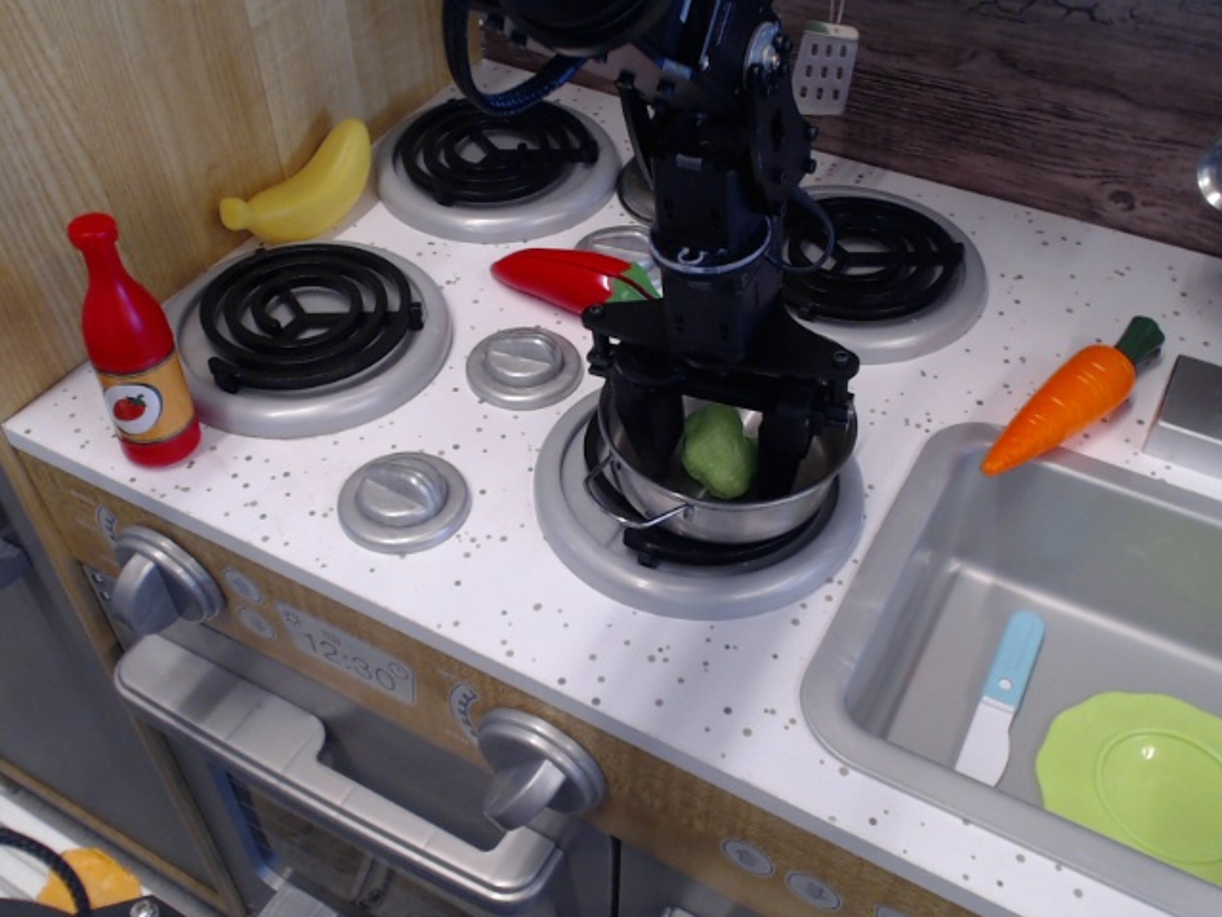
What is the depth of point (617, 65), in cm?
30.0
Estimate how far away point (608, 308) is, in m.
0.42
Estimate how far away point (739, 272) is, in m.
0.36
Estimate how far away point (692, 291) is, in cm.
38.1
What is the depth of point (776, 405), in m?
0.41
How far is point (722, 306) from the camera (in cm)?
38.0
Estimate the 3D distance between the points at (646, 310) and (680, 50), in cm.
13.9
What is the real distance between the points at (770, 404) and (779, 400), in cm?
0.4
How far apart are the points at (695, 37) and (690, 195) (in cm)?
6.5
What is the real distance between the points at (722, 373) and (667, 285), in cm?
5.1
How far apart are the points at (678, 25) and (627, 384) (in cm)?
15.9
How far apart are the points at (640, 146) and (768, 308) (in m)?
0.09
